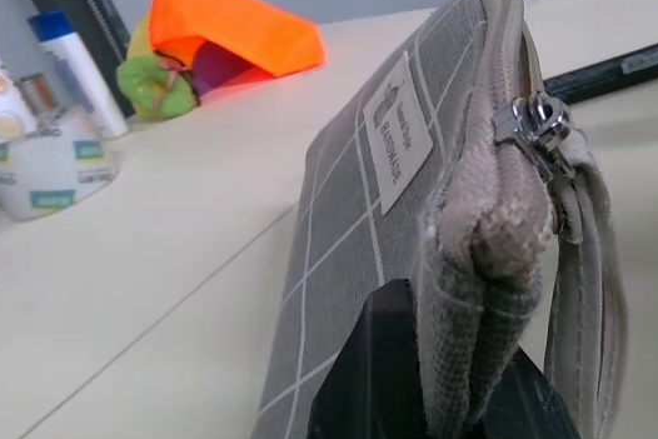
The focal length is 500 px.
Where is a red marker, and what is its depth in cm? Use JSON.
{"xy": [616, 70], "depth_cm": 28.7}
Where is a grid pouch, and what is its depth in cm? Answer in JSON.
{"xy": [360, 239], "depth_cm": 14.7}
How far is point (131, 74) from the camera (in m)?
0.52
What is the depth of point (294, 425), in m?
0.13
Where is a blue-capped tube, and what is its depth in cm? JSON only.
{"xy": [79, 70], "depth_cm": 50.1}
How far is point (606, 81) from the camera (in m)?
0.29
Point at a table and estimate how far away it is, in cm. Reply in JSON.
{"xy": [134, 313], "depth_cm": 24.1}
